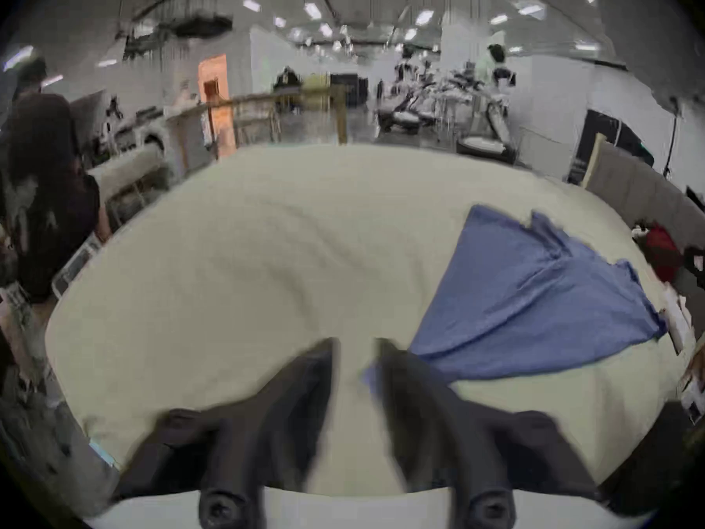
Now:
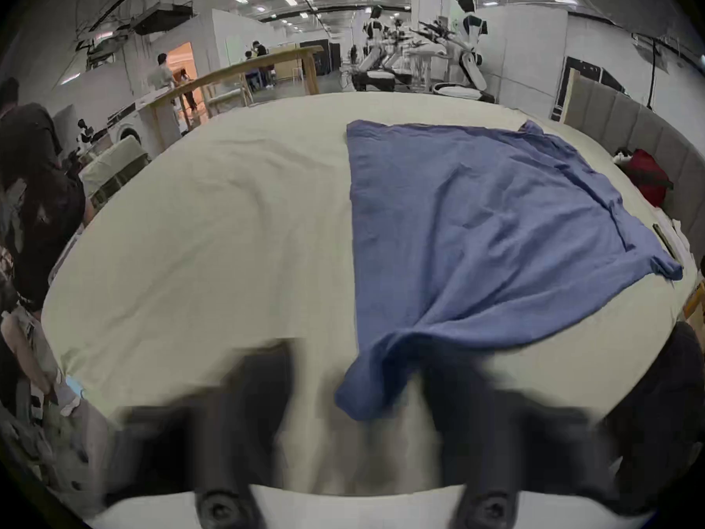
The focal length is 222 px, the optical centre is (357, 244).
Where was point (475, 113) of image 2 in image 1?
[517, 186]
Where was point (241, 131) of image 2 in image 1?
[280, 176]
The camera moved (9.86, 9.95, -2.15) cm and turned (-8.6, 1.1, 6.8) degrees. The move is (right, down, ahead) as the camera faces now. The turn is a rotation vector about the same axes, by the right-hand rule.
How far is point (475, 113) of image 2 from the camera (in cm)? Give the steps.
Match in image 1: (517, 186)
Lens distortion: too large to triangulate
Depth by eye ≈ 60.9 cm
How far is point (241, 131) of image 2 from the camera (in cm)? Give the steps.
Match in image 1: (280, 176)
Lens distortion: too large to triangulate
Depth by eye ≈ 55.1 cm
